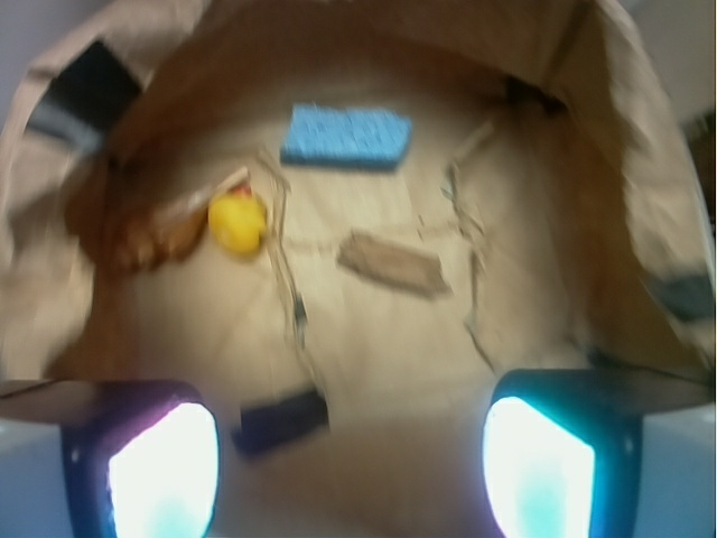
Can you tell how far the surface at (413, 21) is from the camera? The surface at (413, 21) has a depth from the camera of 16.4 centimeters.
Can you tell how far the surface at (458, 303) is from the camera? The surface at (458, 303) has a depth from the camera of 21.2 centimeters.
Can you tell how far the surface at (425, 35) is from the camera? The surface at (425, 35) has a depth from the camera of 17.1 centimeters.
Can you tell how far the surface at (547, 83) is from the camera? The surface at (547, 83) has a depth from the camera of 16.3 centimeters.
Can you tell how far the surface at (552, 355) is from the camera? The surface at (552, 355) has a depth from the camera of 21.0 centimeters.
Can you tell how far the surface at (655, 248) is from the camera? The surface at (655, 248) has a depth from the camera of 11.7 centimeters.
